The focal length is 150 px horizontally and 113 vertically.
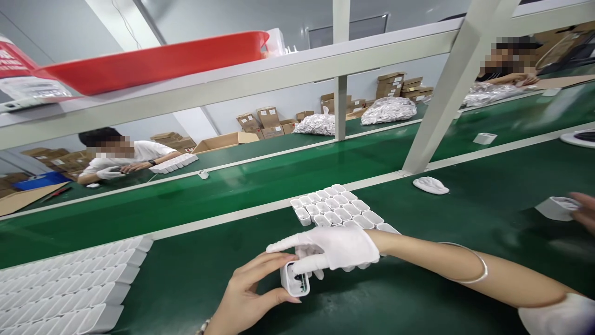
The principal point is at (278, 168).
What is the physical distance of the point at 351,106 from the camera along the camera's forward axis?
3.434 m

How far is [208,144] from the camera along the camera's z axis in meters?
1.571

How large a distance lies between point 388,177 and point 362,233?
40.2cm

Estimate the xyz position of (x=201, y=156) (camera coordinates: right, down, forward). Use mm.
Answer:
(-575, -123, 1108)

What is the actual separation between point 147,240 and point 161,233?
4.3 cm

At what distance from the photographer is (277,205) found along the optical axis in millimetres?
458

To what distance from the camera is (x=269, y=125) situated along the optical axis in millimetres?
3265

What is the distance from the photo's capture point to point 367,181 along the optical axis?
1.592 feet

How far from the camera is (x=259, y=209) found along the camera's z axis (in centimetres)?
46.2

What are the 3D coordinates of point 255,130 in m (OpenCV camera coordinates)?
(-0.507, -1.083, 3.187)

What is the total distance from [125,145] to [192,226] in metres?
1.093

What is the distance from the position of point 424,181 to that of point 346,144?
1.441 ft

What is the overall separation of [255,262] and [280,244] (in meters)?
0.048

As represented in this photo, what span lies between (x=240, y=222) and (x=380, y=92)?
4.873 m

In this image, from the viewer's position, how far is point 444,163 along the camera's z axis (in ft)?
1.605

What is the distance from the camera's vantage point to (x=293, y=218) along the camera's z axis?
42.1 cm

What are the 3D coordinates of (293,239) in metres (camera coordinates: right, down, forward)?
(0.021, 0.136, 0.215)

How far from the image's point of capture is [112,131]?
3.204ft
